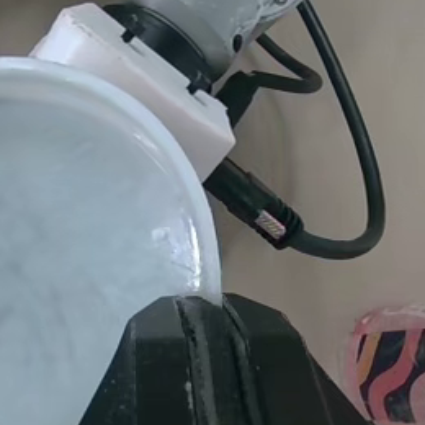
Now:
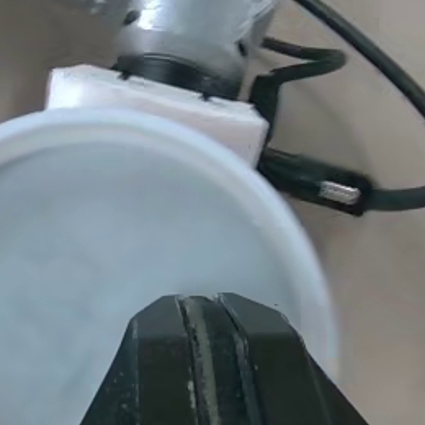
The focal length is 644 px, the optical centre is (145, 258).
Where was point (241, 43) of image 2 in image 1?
[238, 38]
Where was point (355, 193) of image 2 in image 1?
[282, 229]
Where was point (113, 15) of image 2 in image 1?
out of view
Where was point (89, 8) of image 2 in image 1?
out of view
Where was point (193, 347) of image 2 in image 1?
on the gripper
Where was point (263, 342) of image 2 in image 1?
on the gripper
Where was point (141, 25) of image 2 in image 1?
out of view
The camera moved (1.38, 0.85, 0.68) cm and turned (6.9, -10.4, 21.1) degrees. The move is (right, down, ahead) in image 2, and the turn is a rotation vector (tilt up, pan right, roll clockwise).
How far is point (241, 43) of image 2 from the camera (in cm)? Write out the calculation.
Match in image 1: (238, 38)
Lens distortion: small
Corrected for the turn = (238, 38) rotated by (-6.9, 10.4, -21.1) degrees = (281, 75)
Shift in x = 281 - 241 = 40 px
Pixels from centre = 281 - 145 = 136 px
Depth = (focal length × move right - pixels from centre × move ahead) / shift = (644 × 1.38 - 136 × 0.68) / 40 = (888.72 - 92.48) / 40 = 796.24 / 40 = 19.9 cm
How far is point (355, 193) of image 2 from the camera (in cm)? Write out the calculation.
Match in image 1: (282, 229)
Lens distortion: small
Corrected for the turn = (282, 229) rotated by (-6.9, 10.4, -21.1) degrees = (401, 234)
Shift in x = 401 - 355 = 46 px
Pixels from centre = 401 - 145 = 256 px
Depth = (focal length × move right - pixels from centre × move ahead) / shift = (644 × 1.38 - 256 × 0.68) / 46 = (888.72 - 174.08) / 46 = 714.64 / 46 = 15.5 cm
